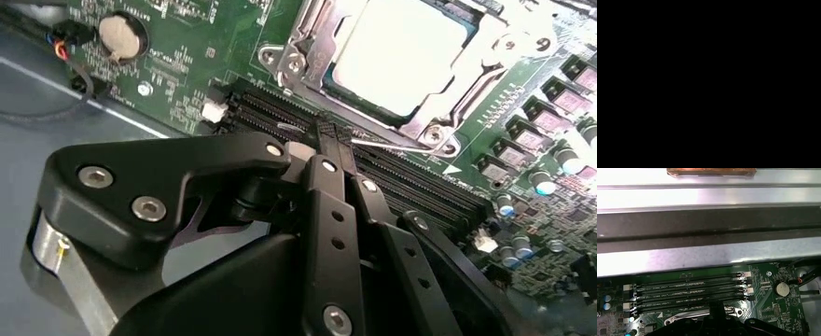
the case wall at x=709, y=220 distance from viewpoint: 0.04 m.
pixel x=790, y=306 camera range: 0.20 m.
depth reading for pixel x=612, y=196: 0.21 m.
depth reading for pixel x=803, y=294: 0.22 m.
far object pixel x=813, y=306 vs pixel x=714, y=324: Pixel x=813, y=306.
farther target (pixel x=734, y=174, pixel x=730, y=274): Pixel x=734, y=174.
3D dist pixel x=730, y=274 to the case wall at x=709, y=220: 0.16 m.
